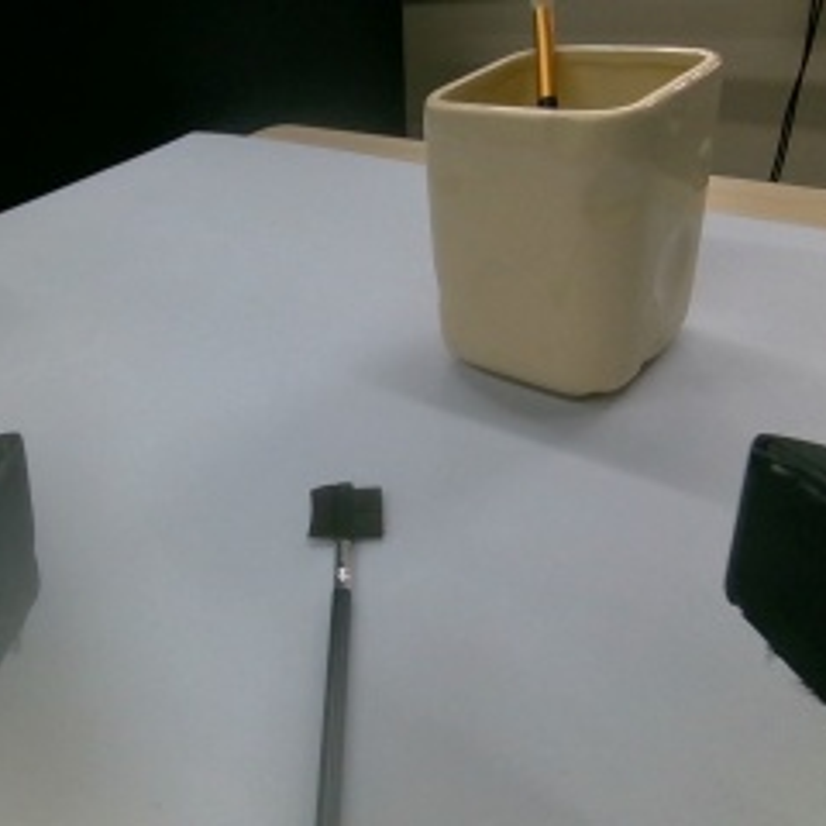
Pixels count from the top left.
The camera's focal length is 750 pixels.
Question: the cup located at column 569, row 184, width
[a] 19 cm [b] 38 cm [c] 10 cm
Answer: c

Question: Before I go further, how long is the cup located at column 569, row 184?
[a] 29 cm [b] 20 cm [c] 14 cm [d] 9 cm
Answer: c

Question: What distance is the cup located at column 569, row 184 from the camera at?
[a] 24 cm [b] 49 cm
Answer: a

